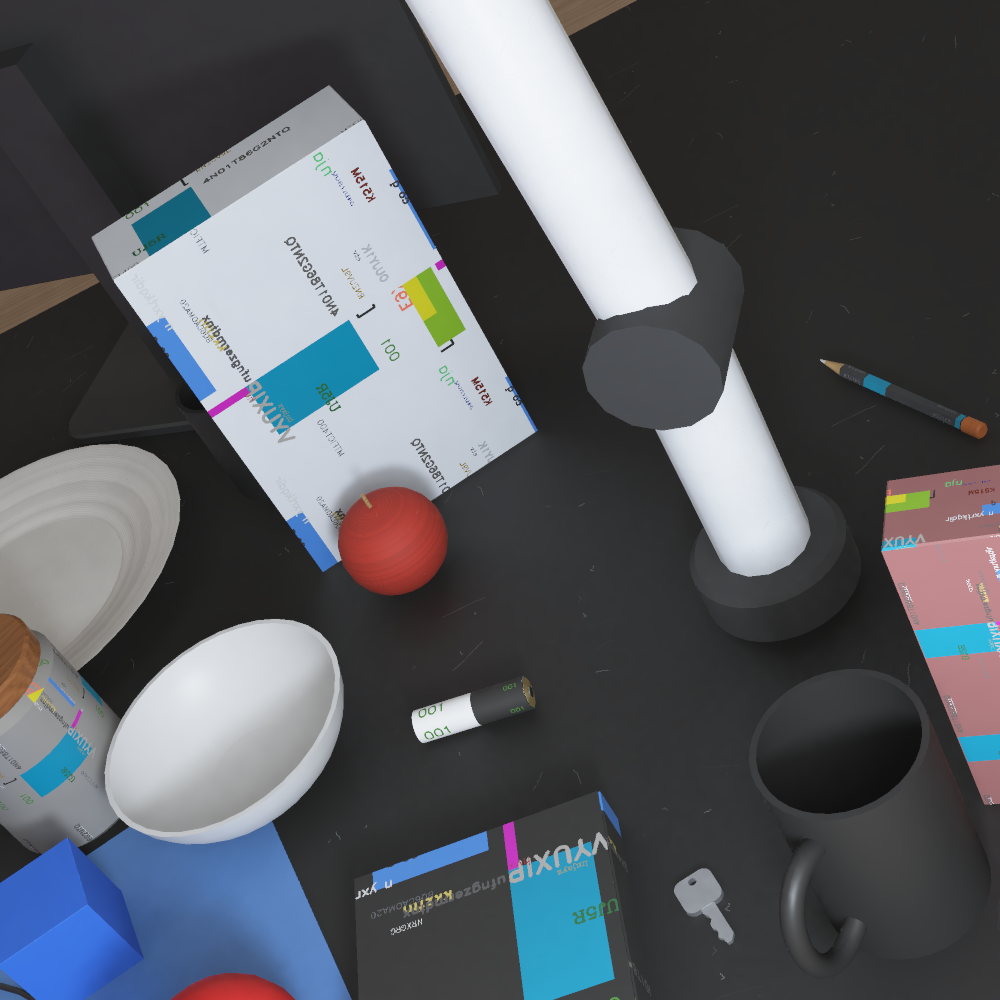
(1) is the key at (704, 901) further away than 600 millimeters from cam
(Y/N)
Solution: Y
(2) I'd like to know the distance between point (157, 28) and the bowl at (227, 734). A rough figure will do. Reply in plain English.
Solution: It comes to 445 millimeters.
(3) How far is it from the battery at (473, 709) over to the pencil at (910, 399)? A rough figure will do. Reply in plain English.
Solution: Somewhere around 294 millimeters.
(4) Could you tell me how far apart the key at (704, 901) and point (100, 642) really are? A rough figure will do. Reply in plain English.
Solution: It's about 467 millimeters.
